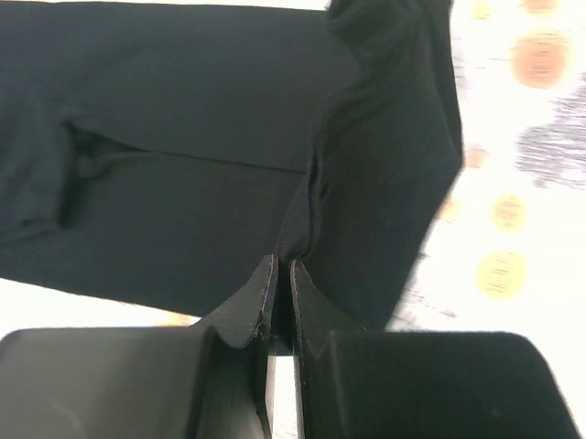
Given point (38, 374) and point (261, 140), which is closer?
point (38, 374)

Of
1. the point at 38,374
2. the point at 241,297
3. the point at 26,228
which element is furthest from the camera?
the point at 26,228

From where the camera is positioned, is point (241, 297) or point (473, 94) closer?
point (241, 297)

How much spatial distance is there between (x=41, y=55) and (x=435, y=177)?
1.132ft

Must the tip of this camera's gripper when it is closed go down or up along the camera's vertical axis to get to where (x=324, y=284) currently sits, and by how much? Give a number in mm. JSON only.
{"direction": "down", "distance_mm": 23}

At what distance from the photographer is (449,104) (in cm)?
24.0

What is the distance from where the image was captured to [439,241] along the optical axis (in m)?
0.242

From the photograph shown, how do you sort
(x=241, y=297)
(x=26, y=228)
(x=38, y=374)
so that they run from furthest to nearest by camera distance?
(x=26, y=228) > (x=241, y=297) > (x=38, y=374)

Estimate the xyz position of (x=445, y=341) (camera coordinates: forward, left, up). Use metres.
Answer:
(0.033, -0.015, -0.011)

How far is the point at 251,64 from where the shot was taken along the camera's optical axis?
0.272 metres

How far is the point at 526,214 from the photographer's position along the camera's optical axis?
0.232m

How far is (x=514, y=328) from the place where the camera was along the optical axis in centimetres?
23.0

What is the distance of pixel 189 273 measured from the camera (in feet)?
0.904

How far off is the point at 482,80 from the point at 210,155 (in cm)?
20.0

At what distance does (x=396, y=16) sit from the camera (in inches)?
8.93

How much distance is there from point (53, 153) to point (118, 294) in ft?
0.443

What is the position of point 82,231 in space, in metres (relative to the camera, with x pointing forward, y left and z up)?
(0.297, 0.169, -0.007)

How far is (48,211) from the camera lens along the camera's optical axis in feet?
0.979

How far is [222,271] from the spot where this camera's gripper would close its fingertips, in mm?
131

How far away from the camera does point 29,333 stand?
0.109 feet

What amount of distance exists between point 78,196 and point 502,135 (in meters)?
0.326

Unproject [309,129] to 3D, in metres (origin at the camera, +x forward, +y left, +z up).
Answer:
(0.263, -0.017, 0.068)

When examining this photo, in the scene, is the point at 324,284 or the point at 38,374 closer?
the point at 38,374

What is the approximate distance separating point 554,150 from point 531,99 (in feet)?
0.121

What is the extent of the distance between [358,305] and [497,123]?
0.153 m

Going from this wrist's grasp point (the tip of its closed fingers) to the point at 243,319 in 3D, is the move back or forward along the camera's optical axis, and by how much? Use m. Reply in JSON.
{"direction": "back", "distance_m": 0.066}

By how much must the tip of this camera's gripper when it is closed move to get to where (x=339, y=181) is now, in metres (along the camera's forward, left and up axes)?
(0.079, -0.035, 0.044)
